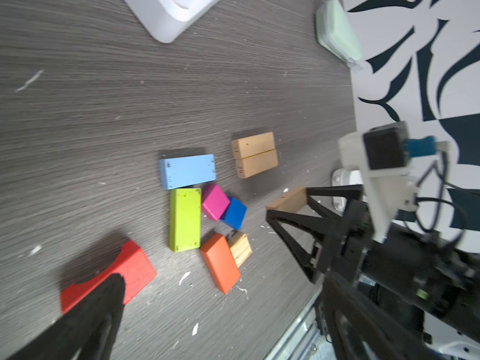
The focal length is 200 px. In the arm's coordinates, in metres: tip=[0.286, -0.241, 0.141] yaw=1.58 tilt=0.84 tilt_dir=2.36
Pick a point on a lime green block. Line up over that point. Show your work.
Lime green block: pixel (184, 232)
Going straight down, the gripper lands at: (133, 236)
Error right in the picture ≈ 0.046 m
Error up in the picture ≈ 0.001 m
Picture right, in the arm's axes = (cos(yaw), sin(yaw)) = (cos(1.58), sin(1.58)) = (-0.009, 1.000)
Picture up, in the arm's axes = (-sin(yaw), cos(yaw)) = (-1.000, -0.009)
Move = error right × picture right + error up × picture up = 0.046 × (-0.009, 1.000) + 0.001 × (-1.000, -0.009) = (-0.001, 0.046) m
New position = tip + move = (0.286, -0.241) + (-0.001, 0.046) = (0.285, -0.195) m
Length of the move = √((-0.001)² + 0.046²) = 0.046 m
Already lined up (within 0.02 m)? 0.046 ≥ 0.02, so no
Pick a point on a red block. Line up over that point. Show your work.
Red block: pixel (131, 264)
Going straight down, the gripper lands at: (133, 236)
Error right in the picture ≈ -0.010 m
Error up in the picture ≈ -0.014 m
Picture right, in the arm's axes = (cos(yaw), sin(yaw)) = (cos(1.58), sin(1.58)) = (-0.009, 1.000)
Picture up, in the arm's axes = (-sin(yaw), cos(yaw)) = (-1.000, -0.009)
Move = error right × picture right + error up × picture up = -0.010 × (-0.009, 1.000) + (-0.014) × (-1.000, -0.009) = (0.014, -0.010) m
New position = tip + move = (0.286, -0.241) + (0.014, -0.010) = (0.300, -0.251) m
Length of the move = √(0.014² + (-0.010)²) = 0.017 m
Already lined up (within 0.02 m)? 0.017 < 0.02, so yes
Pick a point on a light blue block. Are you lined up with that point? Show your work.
Light blue block: pixel (186, 171)
Going straight down, the gripper lands at: (133, 236)
Error right in the picture ≈ 0.047 m
Error up in the picture ≈ 0.059 m
Picture right, in the arm's axes = (cos(yaw), sin(yaw)) = (cos(1.58), sin(1.58)) = (-0.009, 1.000)
Picture up, in the arm's axes = (-sin(yaw), cos(yaw)) = (-1.000, -0.009)
Move = error right × picture right + error up × picture up = 0.047 × (-0.009, 1.000) + 0.059 × (-1.000, -0.009) = (-0.059, 0.046) m
New position = tip + move = (0.286, -0.241) + (-0.059, 0.046) = (0.227, -0.195) m
Length of the move = √((-0.059)² + 0.046²) = 0.075 m
Lined up (within 0.02 m)? 0.075 ≥ 0.02, so no
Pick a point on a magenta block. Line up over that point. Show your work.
Magenta block: pixel (214, 199)
Going straight down, the gripper lands at: (133, 236)
Error right in the picture ≈ 0.084 m
Error up in the picture ≈ 0.030 m
Picture right, in the arm's axes = (cos(yaw), sin(yaw)) = (cos(1.58), sin(1.58)) = (-0.009, 1.000)
Picture up, in the arm's axes = (-sin(yaw), cos(yaw)) = (-1.000, -0.009)
Move = error right × picture right + error up × picture up = 0.084 × (-0.009, 1.000) + 0.030 × (-1.000, -0.009) = (-0.031, 0.084) m
New position = tip + move = (0.286, -0.241) + (-0.031, 0.084) = (0.255, -0.157) m
Length of the move = √((-0.031)² + 0.084²) = 0.090 m
Already lined up (within 0.02 m)? 0.090 ≥ 0.02, so no
